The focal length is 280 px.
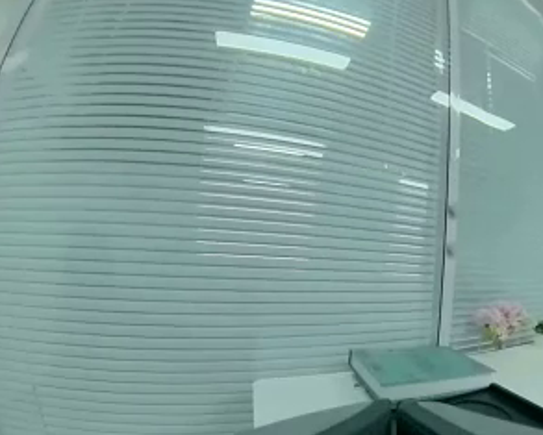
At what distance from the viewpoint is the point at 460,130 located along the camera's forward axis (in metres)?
0.596

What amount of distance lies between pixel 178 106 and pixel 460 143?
634 mm

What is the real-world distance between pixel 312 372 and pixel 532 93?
1075mm

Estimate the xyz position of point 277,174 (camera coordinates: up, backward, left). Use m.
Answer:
(0.082, -0.561, -0.009)

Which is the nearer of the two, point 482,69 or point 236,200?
point 236,200

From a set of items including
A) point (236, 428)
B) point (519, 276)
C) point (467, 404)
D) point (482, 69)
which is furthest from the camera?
point (482, 69)

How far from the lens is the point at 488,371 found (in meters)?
0.353

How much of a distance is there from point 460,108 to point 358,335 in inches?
24.66

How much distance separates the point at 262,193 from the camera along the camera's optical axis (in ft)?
1.816

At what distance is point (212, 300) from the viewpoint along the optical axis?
52.2 cm

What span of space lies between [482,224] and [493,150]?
8.69 inches

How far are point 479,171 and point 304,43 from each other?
52.1cm

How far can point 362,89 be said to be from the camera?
23.50 inches

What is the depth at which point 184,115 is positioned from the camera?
1.852 ft

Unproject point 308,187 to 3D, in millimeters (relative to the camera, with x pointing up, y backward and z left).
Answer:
(59, -560, -70)

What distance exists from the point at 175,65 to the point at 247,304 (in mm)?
491

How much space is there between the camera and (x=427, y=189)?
576mm

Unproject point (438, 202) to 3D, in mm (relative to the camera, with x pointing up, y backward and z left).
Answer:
(47, -573, -377)

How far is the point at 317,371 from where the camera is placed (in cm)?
50.6

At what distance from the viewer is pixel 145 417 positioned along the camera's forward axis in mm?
484

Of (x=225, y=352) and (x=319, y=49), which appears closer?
(x=225, y=352)

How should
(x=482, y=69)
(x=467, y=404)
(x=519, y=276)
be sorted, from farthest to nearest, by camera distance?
(x=482, y=69), (x=519, y=276), (x=467, y=404)

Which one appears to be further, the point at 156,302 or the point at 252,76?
the point at 252,76
